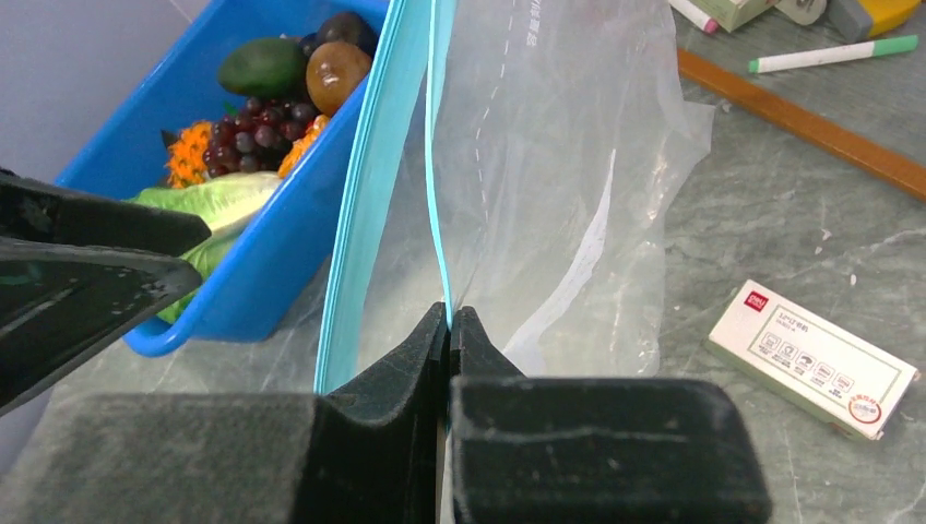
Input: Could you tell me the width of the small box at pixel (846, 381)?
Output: Approximately 5.9 centimeters
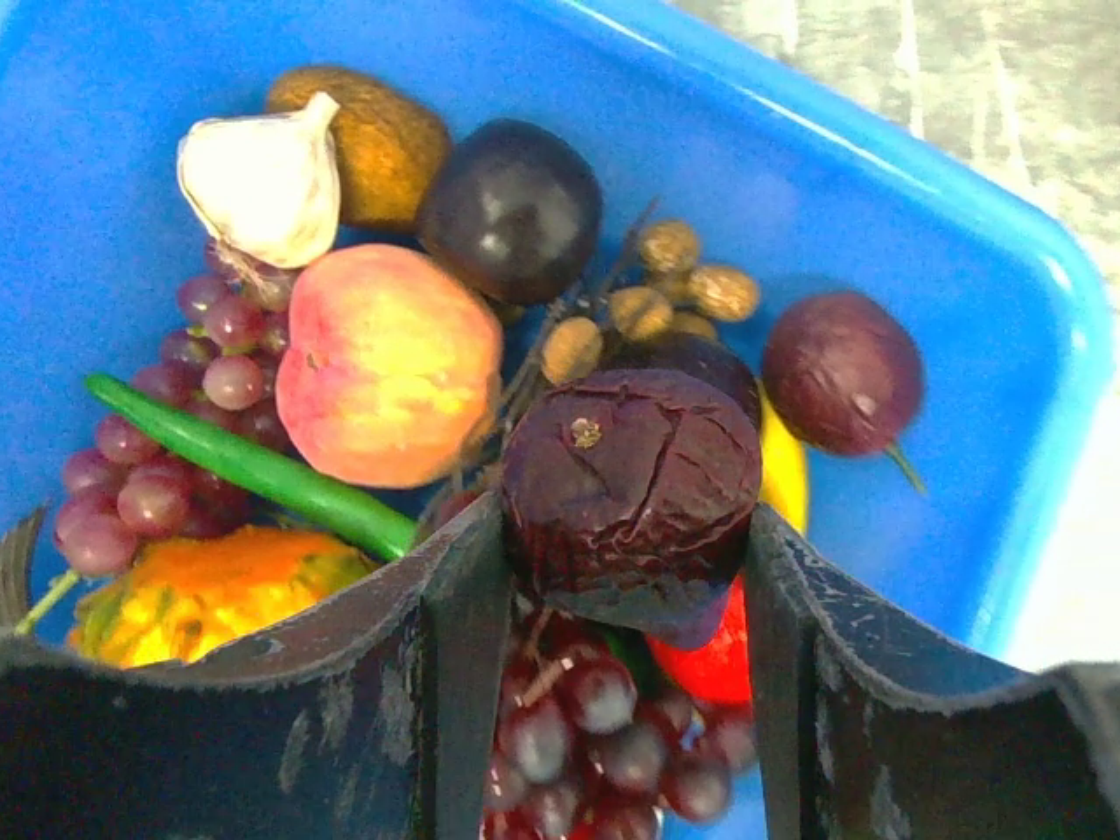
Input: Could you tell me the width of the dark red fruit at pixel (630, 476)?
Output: Approximately 4.5 centimeters
